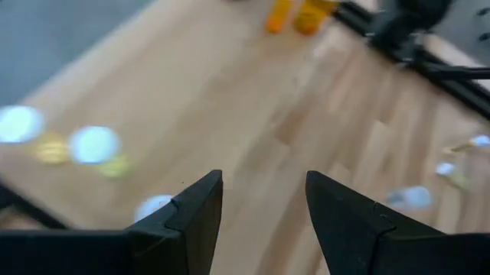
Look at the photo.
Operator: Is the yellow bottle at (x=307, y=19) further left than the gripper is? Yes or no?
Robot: No.
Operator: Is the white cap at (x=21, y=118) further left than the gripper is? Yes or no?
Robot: Yes.
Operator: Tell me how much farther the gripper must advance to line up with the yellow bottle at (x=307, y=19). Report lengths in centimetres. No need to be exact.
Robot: Approximately 27 centimeters.
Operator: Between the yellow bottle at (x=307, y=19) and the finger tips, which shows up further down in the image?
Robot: The finger tips.
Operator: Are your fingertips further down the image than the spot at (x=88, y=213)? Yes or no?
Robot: No.
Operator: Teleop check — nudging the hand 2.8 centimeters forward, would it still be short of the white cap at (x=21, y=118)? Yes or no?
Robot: Yes.
